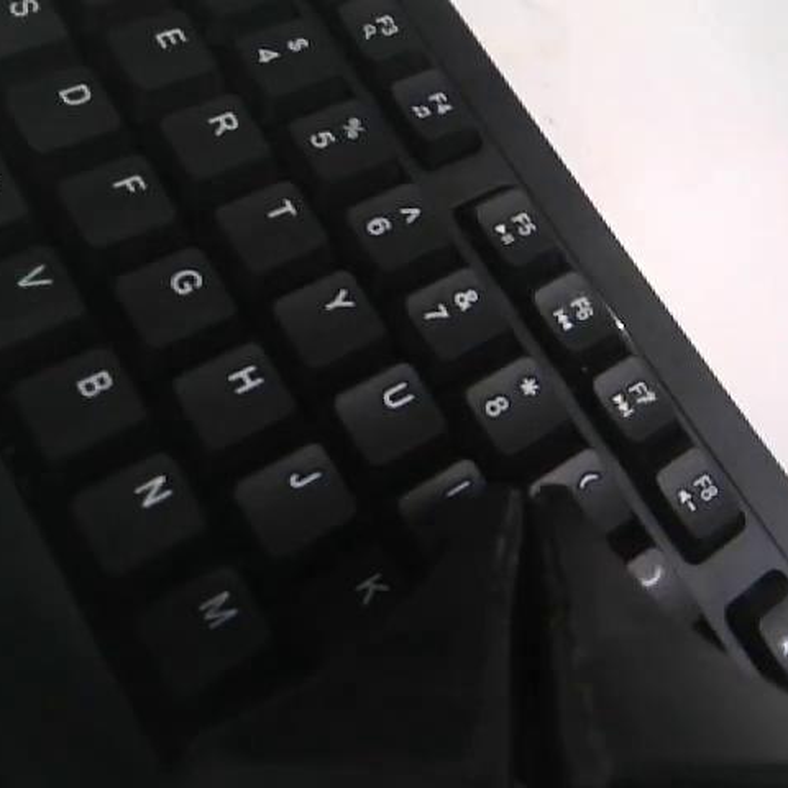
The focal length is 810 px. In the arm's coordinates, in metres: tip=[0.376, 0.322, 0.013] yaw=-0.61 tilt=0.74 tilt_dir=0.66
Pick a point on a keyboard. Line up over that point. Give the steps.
Keyboard: pixel (311, 296)
Where the gripper would land: (510, 589)
Gap right in the picture ≈ -0.034 m
Gap up in the picture ≈ 0.046 m
Picture right, in the arm's axes = (cos(yaw), sin(yaw)) = (cos(-0.61), sin(-0.61)) = (0.820, -0.573)
Picture up, in the arm's axes = (-sin(yaw), cos(yaw)) = (0.573, 0.820)
Move = gap right * picture right + gap up * picture up = -0.034 * (0.820, -0.573) + 0.046 * (0.573, 0.820) = (-0.002, 0.057) m
Goal = tip + move = (0.376, 0.322) + (-0.002, 0.057) = (0.374, 0.379) m
Distance to move = sqrt((-0.002)^2 + 0.057^2) = 0.057 m
Lined up before the move (within 0.02 m)? 0.057 >= 0.02, so no
